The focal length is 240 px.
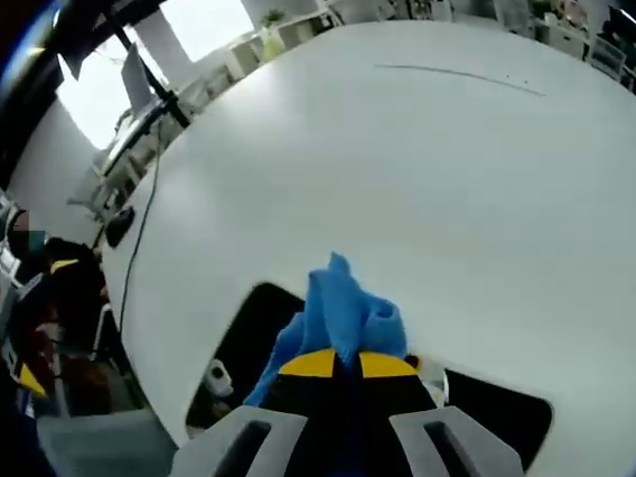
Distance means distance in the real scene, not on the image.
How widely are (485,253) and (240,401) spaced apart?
0.200 meters

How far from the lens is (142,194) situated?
41.5 cm

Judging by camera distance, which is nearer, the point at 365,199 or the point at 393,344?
the point at 393,344

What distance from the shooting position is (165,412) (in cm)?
14.7

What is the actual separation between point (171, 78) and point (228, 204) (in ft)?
13.710

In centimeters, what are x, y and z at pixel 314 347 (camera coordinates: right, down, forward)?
(-0.3, 5.4, 10.9)

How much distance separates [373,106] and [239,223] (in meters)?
0.211

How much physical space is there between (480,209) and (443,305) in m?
0.080

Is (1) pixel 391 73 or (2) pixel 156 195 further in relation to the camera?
(2) pixel 156 195

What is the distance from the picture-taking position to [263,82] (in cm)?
48.5

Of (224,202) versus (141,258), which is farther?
(141,258)

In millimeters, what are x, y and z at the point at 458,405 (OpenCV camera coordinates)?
(76, 93, 89)

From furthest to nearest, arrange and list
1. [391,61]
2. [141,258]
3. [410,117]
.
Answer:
[391,61] → [141,258] → [410,117]

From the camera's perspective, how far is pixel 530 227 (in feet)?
0.403

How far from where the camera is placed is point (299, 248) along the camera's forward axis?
185 millimetres

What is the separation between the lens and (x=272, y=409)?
0.062 meters

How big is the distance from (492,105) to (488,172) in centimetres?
13.5

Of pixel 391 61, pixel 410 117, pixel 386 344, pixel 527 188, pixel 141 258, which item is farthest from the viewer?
pixel 391 61

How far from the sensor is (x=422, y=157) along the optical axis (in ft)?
0.623

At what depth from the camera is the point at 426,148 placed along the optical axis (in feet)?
0.637

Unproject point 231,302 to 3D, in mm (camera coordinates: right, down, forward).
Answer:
(-72, 52, 181)

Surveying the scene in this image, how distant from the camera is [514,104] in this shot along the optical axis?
0.188 metres

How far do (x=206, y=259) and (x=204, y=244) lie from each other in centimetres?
2.1
